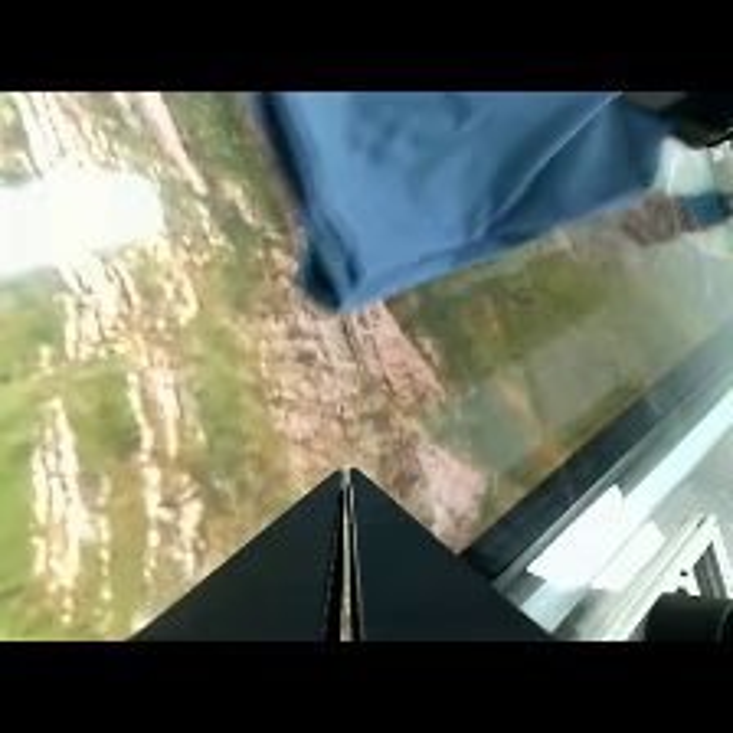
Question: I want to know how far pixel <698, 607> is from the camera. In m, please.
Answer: 0.74 m.

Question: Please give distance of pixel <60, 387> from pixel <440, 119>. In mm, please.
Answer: 387 mm.

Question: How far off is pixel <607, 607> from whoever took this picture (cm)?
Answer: 76 cm.

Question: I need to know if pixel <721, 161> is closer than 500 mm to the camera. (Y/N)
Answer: N.

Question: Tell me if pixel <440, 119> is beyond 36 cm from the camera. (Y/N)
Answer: Y.

